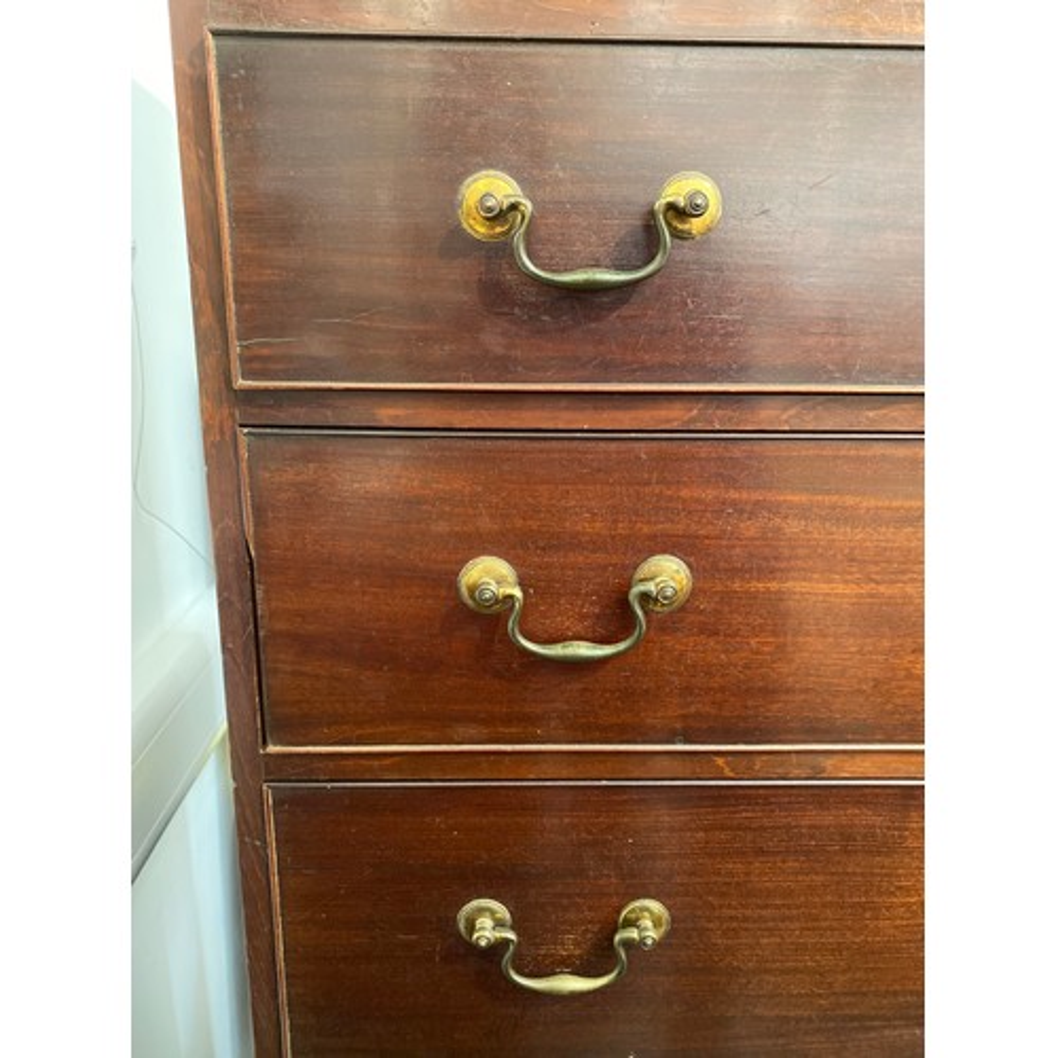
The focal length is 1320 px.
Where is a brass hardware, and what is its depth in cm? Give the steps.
Position in the image: (517, 212)
Edge pixels: (460, 221), (714, 225)
Size in the image = √((714 - 460)² + (225 - 221)²) = 254 px
True size ≈ 12.3 cm
Depth = focal length · true size / size in the image = 1320 · 12.3 / 254 = 63.9 cm
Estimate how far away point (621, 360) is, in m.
0.670
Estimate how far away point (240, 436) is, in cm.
67.4
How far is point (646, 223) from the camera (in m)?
0.653
